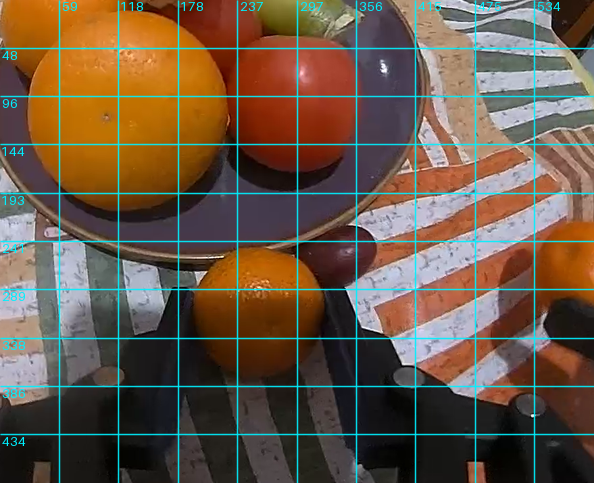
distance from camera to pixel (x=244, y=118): 12.4 cm.
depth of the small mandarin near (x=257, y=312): 10.5 cm.
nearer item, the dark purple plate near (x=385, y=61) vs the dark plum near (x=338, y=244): The dark plum.
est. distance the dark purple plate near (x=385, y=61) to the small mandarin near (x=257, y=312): 13.2 cm.
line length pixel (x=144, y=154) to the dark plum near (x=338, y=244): 6.5 cm.
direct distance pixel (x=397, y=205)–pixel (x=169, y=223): 8.5 cm.
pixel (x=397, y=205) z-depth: 15.8 cm.
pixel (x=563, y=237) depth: 11.8 cm.
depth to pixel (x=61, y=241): 12.6 cm.
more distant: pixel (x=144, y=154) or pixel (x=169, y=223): Pixel (x=169, y=223).
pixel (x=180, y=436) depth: 11.0 cm.
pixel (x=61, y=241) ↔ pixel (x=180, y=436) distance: 7.5 cm.
